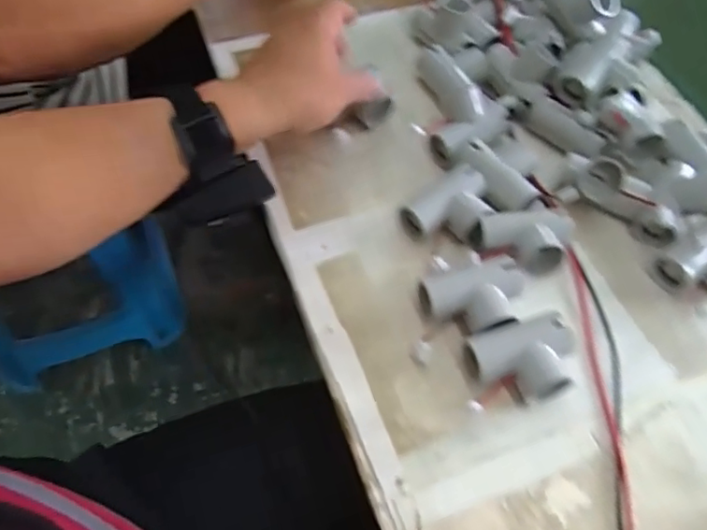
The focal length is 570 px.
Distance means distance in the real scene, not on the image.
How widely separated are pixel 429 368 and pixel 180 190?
224mm

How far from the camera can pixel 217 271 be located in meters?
1.355

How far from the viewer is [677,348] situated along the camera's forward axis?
1.422ft

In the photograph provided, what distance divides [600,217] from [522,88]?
0.477ft

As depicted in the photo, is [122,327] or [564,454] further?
[122,327]

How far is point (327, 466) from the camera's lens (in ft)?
1.635

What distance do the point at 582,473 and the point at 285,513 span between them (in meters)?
0.247

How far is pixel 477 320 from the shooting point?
0.409m

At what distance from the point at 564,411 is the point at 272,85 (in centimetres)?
31.7

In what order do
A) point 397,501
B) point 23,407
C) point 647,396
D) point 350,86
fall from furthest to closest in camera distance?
point 23,407 → point 350,86 → point 647,396 → point 397,501

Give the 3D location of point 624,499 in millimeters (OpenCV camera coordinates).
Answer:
(175, 152, 366)

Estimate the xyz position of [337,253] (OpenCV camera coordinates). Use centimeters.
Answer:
(-1.3, -0.9, 47.2)

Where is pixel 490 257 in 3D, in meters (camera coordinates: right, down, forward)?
(0.107, -0.006, 0.444)

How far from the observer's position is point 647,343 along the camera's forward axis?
1.427 feet

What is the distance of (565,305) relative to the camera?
0.441m

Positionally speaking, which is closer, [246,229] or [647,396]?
[647,396]

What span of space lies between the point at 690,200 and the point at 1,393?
122.6cm

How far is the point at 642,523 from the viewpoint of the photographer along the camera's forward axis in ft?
1.173

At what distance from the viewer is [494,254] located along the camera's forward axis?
0.448 metres

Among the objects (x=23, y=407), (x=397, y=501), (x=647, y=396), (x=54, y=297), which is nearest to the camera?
(x=397, y=501)

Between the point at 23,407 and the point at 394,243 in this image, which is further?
the point at 23,407

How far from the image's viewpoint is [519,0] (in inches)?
24.68

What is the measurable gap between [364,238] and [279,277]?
875 millimetres
